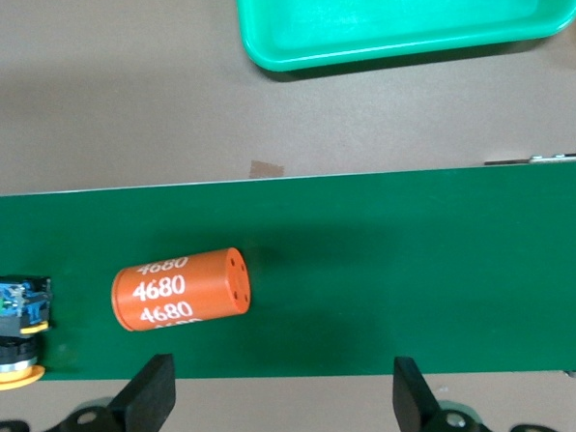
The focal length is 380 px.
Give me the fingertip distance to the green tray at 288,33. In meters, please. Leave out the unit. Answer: 0.262
